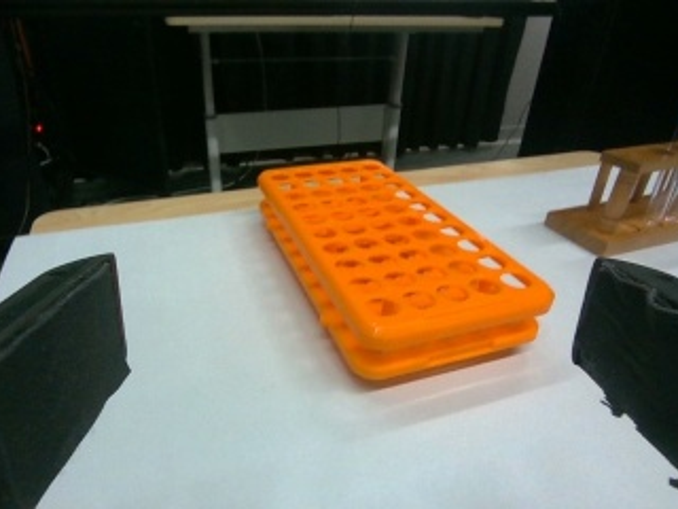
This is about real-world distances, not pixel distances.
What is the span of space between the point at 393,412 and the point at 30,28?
206.7cm

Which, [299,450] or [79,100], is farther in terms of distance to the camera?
[79,100]

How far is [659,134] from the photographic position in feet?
4.299

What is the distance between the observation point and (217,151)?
5.642 feet

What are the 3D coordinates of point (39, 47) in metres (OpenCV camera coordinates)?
(-1.155, -0.797, 1.681)

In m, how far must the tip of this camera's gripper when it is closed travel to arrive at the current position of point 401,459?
0.150

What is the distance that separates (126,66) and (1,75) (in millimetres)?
442

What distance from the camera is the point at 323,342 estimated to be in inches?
11.77

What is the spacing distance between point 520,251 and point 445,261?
0.150 metres

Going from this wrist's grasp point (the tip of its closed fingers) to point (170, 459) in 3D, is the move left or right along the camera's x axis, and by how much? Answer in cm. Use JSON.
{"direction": "left", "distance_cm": 8.3}

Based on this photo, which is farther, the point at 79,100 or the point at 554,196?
the point at 79,100

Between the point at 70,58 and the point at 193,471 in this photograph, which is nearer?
the point at 193,471

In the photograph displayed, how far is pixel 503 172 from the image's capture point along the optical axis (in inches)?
25.74

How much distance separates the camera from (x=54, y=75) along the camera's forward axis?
171.2cm

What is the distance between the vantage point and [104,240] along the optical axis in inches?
15.51

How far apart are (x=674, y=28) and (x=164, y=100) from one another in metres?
1.839

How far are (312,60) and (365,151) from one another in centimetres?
55.6

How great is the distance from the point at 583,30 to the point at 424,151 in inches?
50.85

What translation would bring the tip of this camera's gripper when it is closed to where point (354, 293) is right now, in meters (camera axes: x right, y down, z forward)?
(0.007, 0.015, 0.150)

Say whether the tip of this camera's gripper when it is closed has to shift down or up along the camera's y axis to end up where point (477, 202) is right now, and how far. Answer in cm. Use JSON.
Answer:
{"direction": "up", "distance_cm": 6.4}

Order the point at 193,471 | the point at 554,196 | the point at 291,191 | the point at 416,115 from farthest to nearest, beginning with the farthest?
the point at 416,115
the point at 554,196
the point at 291,191
the point at 193,471

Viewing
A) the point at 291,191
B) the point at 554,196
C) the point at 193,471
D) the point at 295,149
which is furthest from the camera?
the point at 295,149

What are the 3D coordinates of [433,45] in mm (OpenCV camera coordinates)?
(469, -1048, 2344)

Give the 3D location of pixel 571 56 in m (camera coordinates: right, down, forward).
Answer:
(0.688, -0.591, 1.417)

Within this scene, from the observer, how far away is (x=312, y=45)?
200.6 cm

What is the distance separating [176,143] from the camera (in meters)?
2.129

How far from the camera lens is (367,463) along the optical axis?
22.4cm
